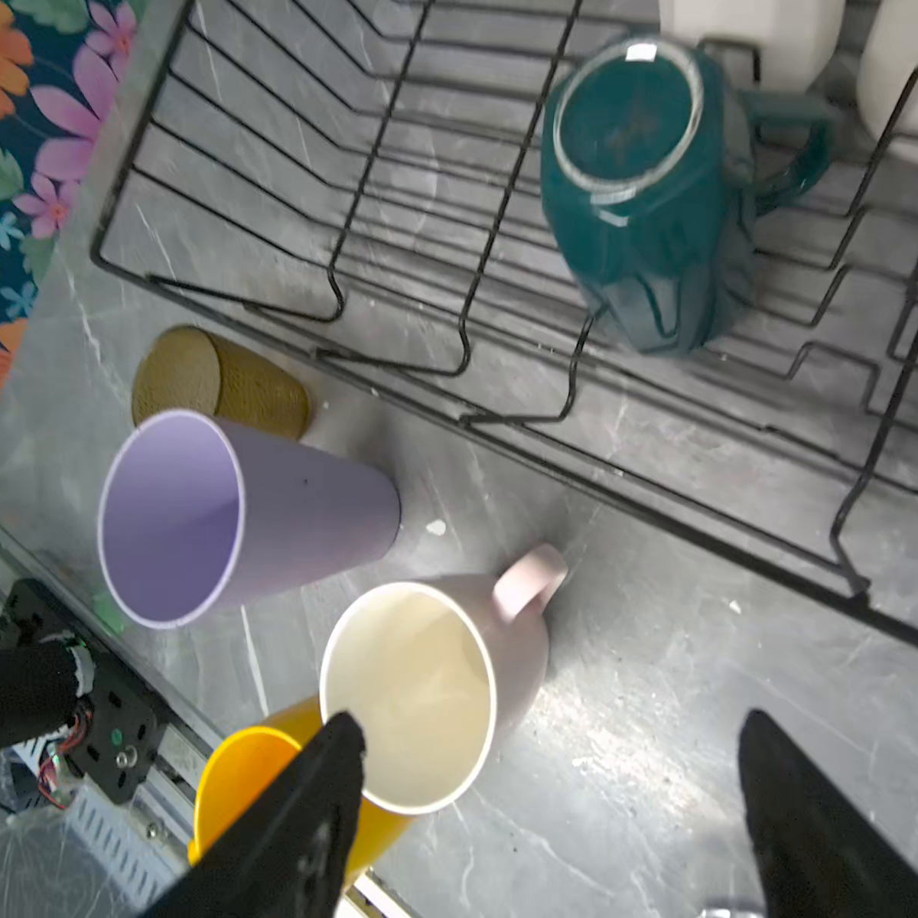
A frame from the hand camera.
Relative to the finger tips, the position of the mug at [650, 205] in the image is higher.
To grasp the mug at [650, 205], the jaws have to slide right.
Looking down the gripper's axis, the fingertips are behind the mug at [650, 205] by 111 millimetres.
